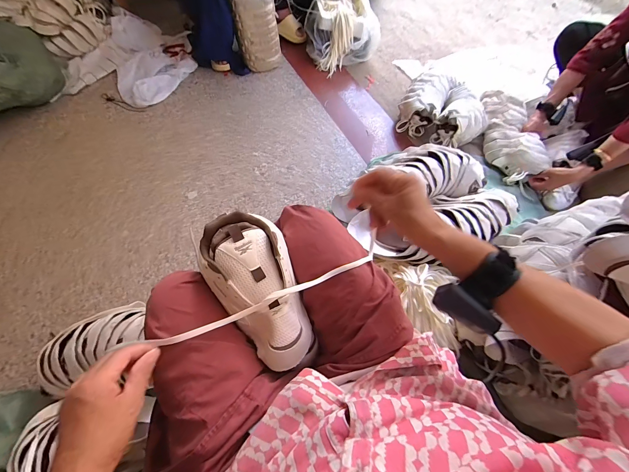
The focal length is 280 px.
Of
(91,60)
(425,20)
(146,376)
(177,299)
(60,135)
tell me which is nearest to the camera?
(146,376)

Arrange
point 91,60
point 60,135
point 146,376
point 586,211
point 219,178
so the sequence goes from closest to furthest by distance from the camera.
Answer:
1. point 146,376
2. point 586,211
3. point 219,178
4. point 60,135
5. point 91,60

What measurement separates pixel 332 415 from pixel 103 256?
3.163 feet

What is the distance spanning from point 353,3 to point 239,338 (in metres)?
1.741

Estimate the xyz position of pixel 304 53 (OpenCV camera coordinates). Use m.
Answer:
(-0.051, -0.909, 1.396)

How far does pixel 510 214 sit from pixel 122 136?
4.802 ft

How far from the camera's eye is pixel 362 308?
0.394 metres

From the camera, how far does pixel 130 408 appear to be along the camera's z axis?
0.930 ft

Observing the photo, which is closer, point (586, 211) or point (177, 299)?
point (177, 299)

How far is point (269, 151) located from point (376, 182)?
2.725 feet

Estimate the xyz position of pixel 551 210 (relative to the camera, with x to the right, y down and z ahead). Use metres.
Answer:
(0.965, -0.104, 1.146)

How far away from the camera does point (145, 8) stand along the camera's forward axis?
153.3 centimetres

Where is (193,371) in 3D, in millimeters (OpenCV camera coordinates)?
(-152, 170, 353)

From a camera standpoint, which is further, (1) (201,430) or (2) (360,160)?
(2) (360,160)

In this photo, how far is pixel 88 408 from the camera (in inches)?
10.27

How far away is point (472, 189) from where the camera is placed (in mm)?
921

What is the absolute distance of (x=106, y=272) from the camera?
90.0 cm

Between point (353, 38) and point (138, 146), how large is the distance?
1.057 m

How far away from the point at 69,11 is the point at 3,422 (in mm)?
1616

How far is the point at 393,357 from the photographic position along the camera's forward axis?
0.357 meters

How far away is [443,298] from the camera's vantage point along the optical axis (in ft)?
1.075

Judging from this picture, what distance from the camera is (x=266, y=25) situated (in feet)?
3.837

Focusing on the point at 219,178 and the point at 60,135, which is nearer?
the point at 219,178
